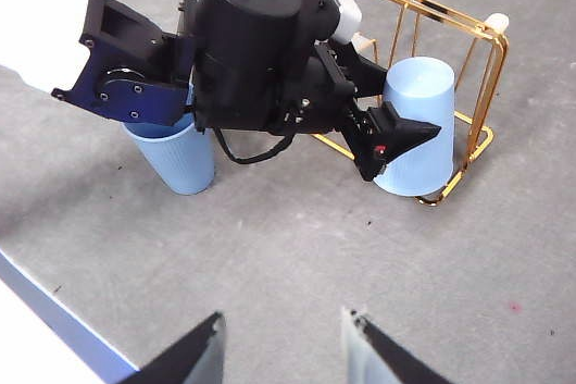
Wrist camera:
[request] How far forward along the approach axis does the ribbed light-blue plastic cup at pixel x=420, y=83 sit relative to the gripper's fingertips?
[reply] 30.3 cm
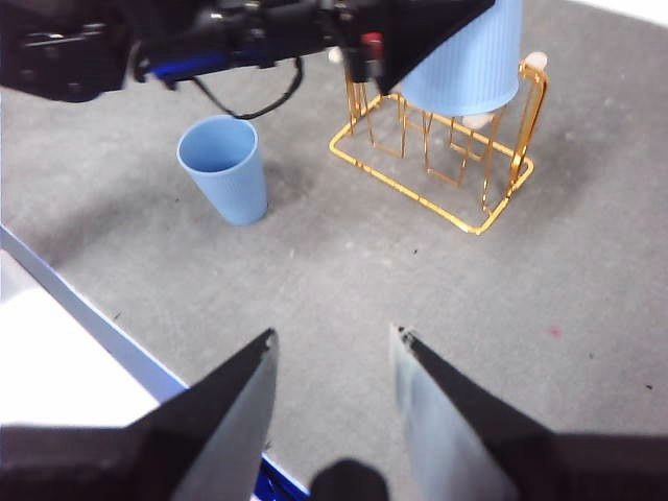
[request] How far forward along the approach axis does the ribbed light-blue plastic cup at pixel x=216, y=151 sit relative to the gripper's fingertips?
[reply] 41.9 cm
